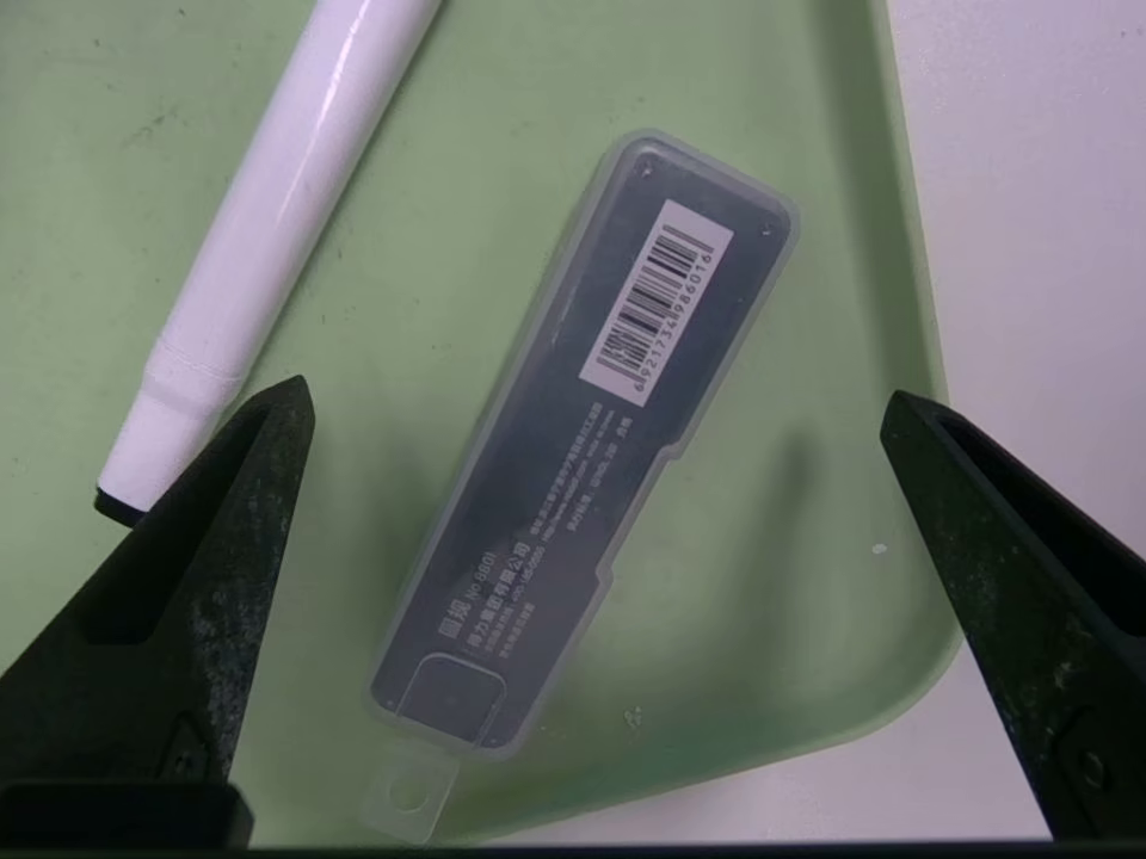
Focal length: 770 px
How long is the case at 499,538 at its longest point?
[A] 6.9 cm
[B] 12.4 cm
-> B
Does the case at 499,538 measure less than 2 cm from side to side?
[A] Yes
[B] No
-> B
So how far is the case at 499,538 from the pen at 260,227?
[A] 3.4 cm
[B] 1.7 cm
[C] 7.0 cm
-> C
